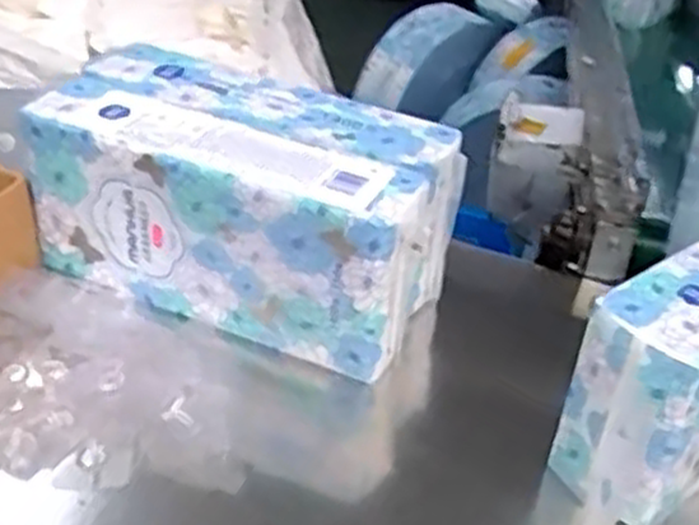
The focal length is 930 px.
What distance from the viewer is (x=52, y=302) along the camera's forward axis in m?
0.779

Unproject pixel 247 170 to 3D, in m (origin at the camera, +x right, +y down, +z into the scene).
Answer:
(-0.077, -0.069, 0.698)

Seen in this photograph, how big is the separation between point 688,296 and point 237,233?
338 mm

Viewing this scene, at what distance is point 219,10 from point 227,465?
1620 millimetres

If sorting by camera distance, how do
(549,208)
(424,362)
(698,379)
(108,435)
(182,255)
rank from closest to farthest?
1. (698,379)
2. (108,435)
3. (182,255)
4. (424,362)
5. (549,208)

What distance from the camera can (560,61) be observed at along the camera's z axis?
181.8 cm

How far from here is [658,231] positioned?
919mm

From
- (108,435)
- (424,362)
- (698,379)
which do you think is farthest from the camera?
(424,362)

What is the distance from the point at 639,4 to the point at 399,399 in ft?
3.647

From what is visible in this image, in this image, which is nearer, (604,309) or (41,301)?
(604,309)

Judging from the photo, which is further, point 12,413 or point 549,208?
point 549,208

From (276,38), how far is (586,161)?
3.929 ft

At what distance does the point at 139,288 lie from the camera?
806 mm

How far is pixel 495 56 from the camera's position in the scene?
2.149 meters

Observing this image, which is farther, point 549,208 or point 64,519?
point 549,208

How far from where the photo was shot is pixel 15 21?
83.22 inches

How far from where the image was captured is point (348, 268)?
69.2cm

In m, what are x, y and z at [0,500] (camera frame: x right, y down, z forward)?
(-0.240, 0.163, 0.644)

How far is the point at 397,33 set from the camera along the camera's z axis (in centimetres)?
202.9

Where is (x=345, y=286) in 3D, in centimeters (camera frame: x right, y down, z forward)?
(-0.3, 1.8, 70.5)

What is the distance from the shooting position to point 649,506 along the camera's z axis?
0.637 m

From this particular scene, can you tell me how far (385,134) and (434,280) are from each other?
0.474 feet

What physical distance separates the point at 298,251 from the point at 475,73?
1421 mm
